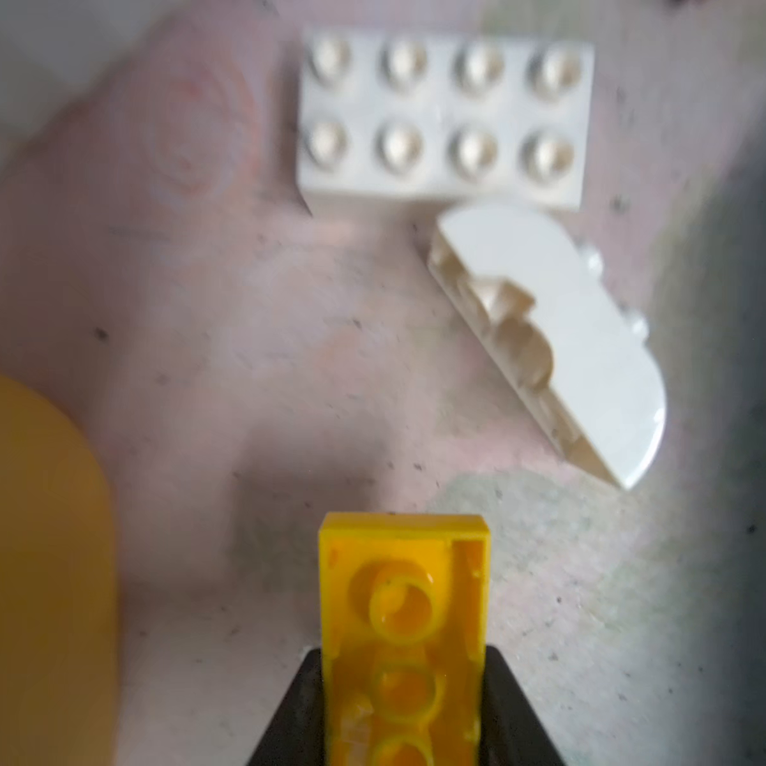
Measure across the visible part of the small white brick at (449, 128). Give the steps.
Real size ≈ 6.2 cm
Edge pixels: (299, 120), (586, 136)
Size in the image = √((586 − 299)² + (136 − 120)²) = 287 px
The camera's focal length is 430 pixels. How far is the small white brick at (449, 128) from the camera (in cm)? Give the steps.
Distance from the camera = focal length × real size ÷ size in the image = 430 × 6.2 ÷ 287 = 9.3 cm
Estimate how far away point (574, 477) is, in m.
0.118
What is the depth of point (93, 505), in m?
0.112
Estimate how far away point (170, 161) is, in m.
0.111
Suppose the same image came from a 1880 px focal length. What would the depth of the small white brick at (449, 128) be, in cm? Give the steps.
Distance from the camera = focal length × real size ÷ size in the image = 1880 × 6.2 ÷ 287 = 40.6 cm
